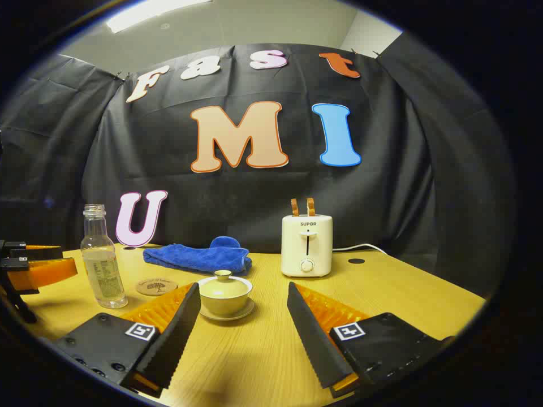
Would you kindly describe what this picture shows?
A gripper's black and orange jaws reach over a yellowish table holding a glass bottle, a lidded cup on a saucer, a blue cloth and a white toaster, with colourful letters and a dark curtain behind.
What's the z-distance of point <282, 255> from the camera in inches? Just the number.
17.4
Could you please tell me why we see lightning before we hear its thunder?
Light travels much faster through air than sound does.
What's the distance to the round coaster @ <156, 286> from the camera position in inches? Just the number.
11.5
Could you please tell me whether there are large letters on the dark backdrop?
Yes, there are.
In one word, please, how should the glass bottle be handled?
Gently
